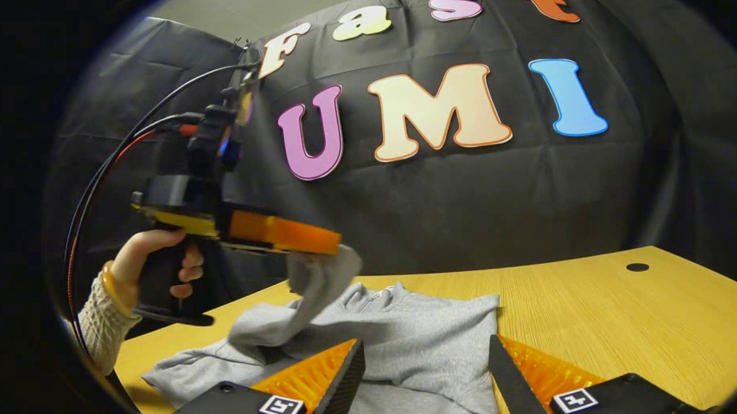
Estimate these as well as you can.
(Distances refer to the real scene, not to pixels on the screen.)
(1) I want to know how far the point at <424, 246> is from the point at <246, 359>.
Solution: 55.0 centimeters
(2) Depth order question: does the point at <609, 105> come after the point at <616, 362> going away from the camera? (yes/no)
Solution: Yes
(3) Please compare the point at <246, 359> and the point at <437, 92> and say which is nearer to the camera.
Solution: The point at <246, 359>
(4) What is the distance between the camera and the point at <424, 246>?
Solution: 69.0 centimeters
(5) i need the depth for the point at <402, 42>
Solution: 69.3 centimeters
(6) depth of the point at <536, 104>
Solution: 54.0 centimeters
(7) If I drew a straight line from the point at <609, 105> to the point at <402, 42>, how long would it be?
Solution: 69.5 centimeters
